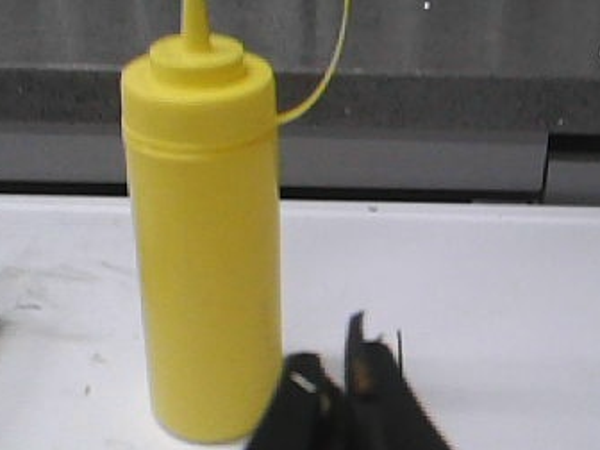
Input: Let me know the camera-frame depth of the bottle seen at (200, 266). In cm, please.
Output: 36cm.
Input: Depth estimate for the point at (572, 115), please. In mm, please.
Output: 560mm.
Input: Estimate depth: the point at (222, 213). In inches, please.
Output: 14in.
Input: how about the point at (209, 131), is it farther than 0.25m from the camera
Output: Yes.
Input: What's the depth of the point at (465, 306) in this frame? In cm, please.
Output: 50cm.
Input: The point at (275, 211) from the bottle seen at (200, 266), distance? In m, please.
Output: 0.04m.
